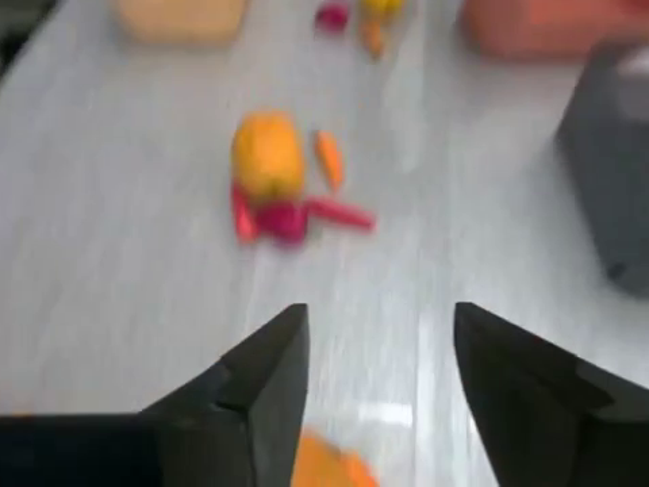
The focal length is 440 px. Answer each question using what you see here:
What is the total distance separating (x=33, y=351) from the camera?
0.951 ft

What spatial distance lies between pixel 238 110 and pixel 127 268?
174mm

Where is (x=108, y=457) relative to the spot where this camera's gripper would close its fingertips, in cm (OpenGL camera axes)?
(-3.1, 0.2, 7.3)

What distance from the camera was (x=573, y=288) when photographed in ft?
1.03

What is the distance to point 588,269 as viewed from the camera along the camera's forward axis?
1.057 feet

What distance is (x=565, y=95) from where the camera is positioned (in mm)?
418

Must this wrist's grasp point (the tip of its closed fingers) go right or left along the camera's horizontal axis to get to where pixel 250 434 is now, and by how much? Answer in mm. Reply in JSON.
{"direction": "left", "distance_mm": 24}

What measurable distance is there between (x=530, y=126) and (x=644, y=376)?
0.23 m

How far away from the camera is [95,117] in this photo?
397mm

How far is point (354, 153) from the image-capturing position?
0.38m

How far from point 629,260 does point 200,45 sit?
42.5 cm

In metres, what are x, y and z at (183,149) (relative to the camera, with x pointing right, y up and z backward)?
(-0.120, 0.080, -0.378)

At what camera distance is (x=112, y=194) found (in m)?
0.35

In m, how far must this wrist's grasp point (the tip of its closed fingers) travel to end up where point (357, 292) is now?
0.20

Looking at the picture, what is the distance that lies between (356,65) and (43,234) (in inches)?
12.35

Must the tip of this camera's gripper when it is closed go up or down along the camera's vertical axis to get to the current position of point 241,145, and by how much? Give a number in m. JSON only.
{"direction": "up", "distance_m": 0.089}

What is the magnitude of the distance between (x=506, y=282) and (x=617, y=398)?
27.0 cm

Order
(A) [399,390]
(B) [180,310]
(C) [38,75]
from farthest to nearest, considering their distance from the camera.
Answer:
(C) [38,75] > (B) [180,310] > (A) [399,390]

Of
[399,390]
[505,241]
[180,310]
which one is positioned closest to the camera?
[399,390]

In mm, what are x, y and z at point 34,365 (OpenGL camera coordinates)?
(-187, -79, -285)

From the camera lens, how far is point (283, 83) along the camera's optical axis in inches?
16.58

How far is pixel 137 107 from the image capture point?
1.323ft

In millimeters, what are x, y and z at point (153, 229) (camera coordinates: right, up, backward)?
(-130, 11, -338)

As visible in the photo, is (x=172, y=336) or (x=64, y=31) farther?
(x=64, y=31)

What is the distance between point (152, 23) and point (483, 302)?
400mm

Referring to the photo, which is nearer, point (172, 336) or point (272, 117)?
point (172, 336)

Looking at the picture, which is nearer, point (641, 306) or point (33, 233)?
point (641, 306)
